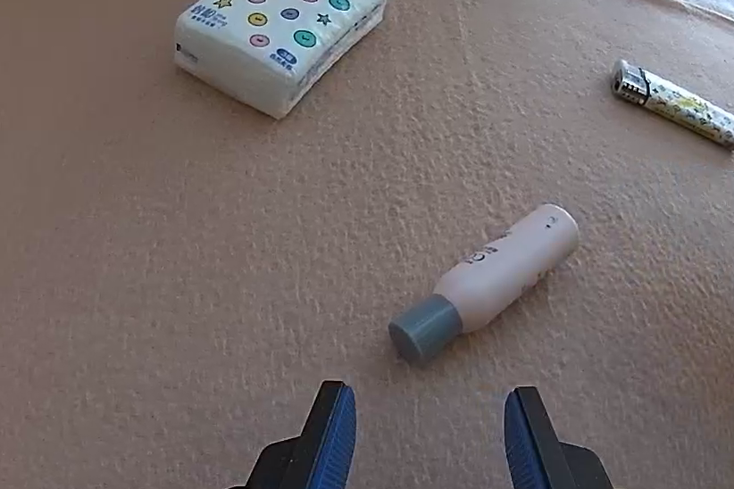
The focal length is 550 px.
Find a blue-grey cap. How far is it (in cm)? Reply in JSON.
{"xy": [419, 331], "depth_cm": 15.3}
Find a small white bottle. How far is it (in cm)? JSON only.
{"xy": [479, 286], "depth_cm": 16.2}
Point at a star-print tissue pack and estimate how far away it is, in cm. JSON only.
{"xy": [275, 25], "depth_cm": 17.6}
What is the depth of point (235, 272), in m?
0.162
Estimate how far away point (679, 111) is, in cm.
25.0
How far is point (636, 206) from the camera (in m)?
0.221
